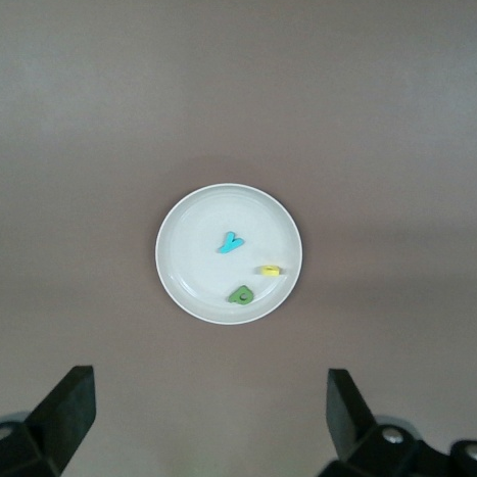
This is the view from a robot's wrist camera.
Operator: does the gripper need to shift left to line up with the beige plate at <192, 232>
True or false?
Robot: True.
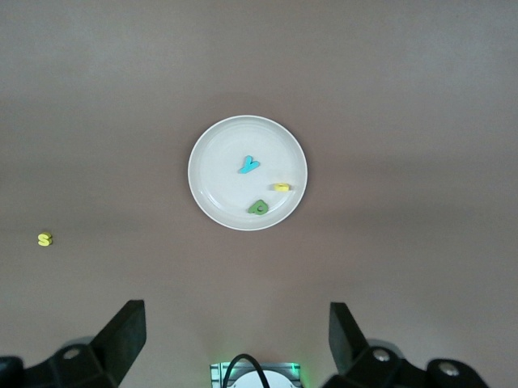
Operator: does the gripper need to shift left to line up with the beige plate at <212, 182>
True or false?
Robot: True.
